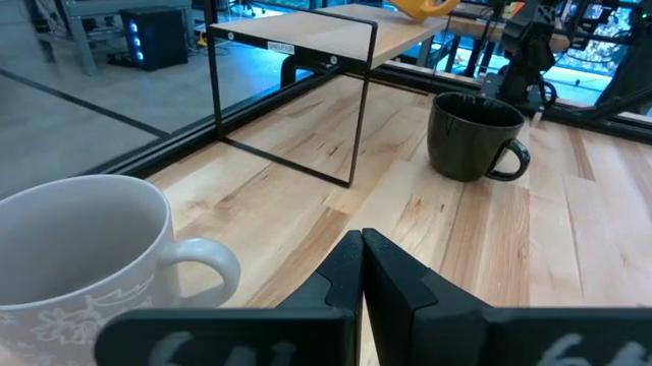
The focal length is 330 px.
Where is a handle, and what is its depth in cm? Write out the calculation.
Pixel: (512, 143)
Endpoints: (502, 180), (521, 142)
Apparent size = √((521 - 502)² + (180 - 142)²) = 42 px
True size ≈ 5.3 cm
Depth = focal length · true size / apparent size = 330 · 5.3 / 42 = 41.6 cm
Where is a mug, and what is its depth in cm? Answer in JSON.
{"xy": [92, 253], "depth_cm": 23.4}
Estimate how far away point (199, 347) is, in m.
0.036
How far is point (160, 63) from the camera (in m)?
3.252
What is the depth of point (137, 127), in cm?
226.2
